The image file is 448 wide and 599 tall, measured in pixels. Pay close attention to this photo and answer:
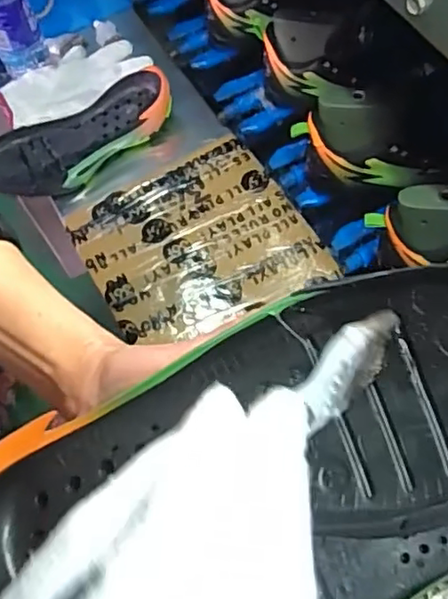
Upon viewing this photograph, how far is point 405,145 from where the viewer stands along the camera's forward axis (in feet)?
2.163

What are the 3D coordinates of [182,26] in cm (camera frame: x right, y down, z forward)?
(-6.1, -40.5, 87.2)

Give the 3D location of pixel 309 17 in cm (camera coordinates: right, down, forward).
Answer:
(10.5, -34.5, 71.6)

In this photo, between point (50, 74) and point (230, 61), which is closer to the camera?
point (50, 74)

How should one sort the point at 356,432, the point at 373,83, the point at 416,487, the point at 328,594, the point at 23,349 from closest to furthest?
the point at 416,487
the point at 356,432
the point at 23,349
the point at 328,594
the point at 373,83

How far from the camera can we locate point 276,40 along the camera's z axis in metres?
0.743

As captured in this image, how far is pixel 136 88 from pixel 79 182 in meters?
0.142

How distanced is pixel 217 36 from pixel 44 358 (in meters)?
0.662

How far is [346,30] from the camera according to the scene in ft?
2.325

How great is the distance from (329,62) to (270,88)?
0.340 ft

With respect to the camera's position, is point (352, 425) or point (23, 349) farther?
point (23, 349)

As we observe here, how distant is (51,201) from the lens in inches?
28.97

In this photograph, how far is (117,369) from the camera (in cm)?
31.5

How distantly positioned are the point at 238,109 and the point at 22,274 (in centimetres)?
53.9

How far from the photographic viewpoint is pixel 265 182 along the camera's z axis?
2.384 feet

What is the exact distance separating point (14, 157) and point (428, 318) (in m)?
0.626

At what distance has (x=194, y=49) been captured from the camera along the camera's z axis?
0.869m

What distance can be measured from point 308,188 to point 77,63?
35.2 centimetres

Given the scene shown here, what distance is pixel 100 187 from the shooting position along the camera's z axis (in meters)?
0.746

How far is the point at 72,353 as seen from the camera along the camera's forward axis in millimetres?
329

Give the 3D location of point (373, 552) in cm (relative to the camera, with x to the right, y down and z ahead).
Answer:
(13.1, 21.8, 54.9)

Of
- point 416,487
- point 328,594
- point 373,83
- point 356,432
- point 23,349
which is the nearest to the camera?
point 416,487

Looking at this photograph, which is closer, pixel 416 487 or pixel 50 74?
pixel 416 487
